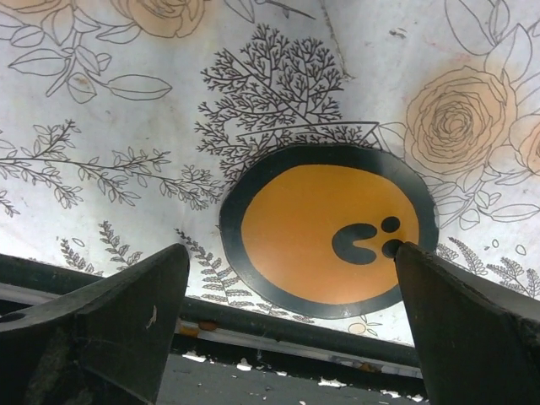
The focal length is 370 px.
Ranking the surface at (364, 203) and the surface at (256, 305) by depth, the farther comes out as the surface at (256, 305).
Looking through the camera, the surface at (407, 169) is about 134 mm away.
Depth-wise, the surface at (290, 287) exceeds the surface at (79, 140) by 28 mm.
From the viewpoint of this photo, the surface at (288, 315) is 170 mm away.
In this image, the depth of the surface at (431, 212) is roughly 142 mm.
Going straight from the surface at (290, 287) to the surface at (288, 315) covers 18 mm.
